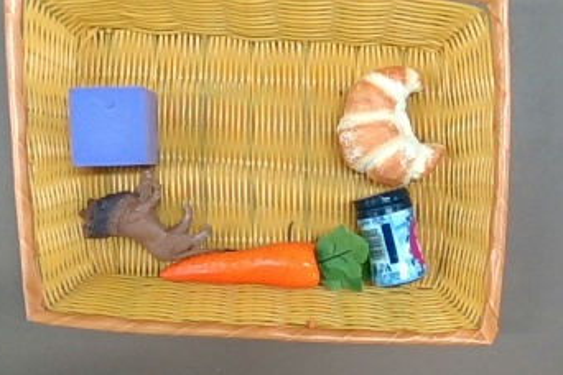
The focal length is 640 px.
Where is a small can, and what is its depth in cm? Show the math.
Position in the image: (387, 224)
Edges: (380, 195), (403, 282)
Apparent span = √((403 − 380)² + (282 − 195)²) = 90 px
True span ≈ 7.6 cm
Distance from the camera = focal length × true span ÷ apparent span = 640 × 7.6 ÷ 90 = 54.0 cm
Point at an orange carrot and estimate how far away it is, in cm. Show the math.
Position in the image: (283, 265)
Edges: (173, 264), (316, 264)
Apparent span = 316 − 173 = 143 px
True span ≈ 12.7 cm
Distance from the camera = focal length × true span ÷ apparent span = 640 × 12.7 ÷ 143 = 56.8 cm
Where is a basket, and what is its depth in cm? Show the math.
Position in the image: (251, 60)
Edges: (11, 148), (508, 165)
Apparent span = √((508 − 11)² + (165 − 148)²) = 497 px
True span ≈ 39.5 cm
Distance from the camera = focal length × true span ÷ apparent span = 640 × 39.5 ÷ 497 = 50.9 cm
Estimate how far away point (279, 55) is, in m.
0.554
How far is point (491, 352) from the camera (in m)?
0.588
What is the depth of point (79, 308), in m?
0.532
